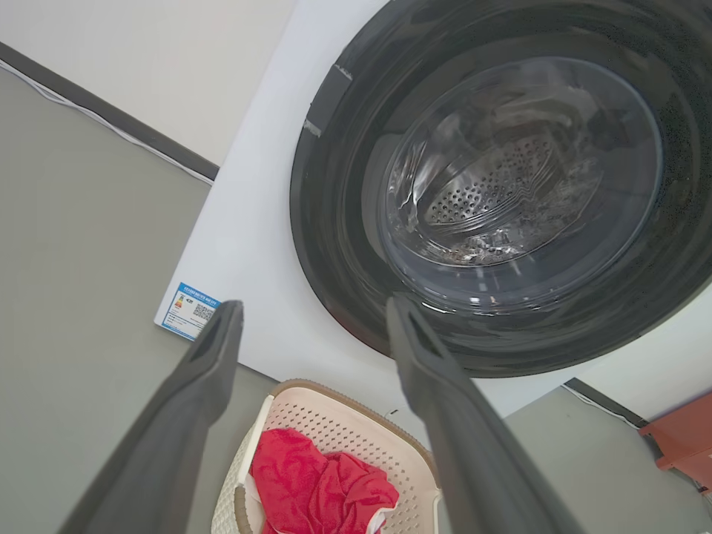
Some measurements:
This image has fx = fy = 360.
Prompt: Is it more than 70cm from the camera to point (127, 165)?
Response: Yes

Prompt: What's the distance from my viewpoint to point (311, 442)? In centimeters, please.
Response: Maybe 58.2cm.

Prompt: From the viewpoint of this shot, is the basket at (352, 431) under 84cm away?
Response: Yes

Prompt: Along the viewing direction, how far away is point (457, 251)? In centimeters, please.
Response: 55.7cm from the camera.

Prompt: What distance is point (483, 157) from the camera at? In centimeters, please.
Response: It's roughly 47.5cm from the lens.

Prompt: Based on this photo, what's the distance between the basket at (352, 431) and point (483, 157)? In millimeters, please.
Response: I get 463mm.

